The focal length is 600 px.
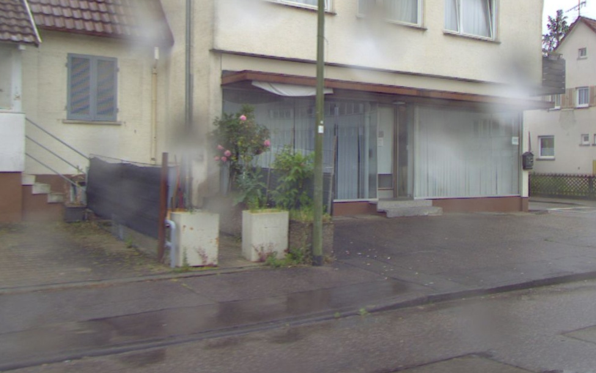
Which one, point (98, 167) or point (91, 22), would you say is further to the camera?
point (91, 22)

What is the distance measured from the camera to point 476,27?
1642 centimetres

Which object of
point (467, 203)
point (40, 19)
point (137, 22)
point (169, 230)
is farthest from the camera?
point (467, 203)

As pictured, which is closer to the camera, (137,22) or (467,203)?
(137,22)

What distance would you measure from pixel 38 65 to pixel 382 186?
8583 millimetres

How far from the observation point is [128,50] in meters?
13.1

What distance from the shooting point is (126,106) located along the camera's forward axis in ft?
43.1

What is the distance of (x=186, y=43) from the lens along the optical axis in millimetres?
12370

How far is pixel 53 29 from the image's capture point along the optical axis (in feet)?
39.8

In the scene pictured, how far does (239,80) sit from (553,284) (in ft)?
22.1

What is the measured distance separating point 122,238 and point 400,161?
27.6ft

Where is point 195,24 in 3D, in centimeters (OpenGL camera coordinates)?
(-208, 315, -1197)

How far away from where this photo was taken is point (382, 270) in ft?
27.0

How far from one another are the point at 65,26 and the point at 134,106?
222cm

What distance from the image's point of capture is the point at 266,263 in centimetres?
873

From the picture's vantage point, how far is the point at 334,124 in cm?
1410

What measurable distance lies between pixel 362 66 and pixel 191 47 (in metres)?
4.12

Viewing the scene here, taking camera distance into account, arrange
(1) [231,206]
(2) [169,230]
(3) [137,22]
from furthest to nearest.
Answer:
(3) [137,22] → (1) [231,206] → (2) [169,230]

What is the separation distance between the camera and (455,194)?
16.2 metres

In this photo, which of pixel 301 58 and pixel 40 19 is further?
pixel 301 58

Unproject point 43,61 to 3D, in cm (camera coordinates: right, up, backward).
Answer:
(-523, 246, -1208)

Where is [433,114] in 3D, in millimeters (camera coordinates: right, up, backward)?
(3561, 1819, -15973)

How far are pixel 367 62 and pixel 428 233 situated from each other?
4440mm
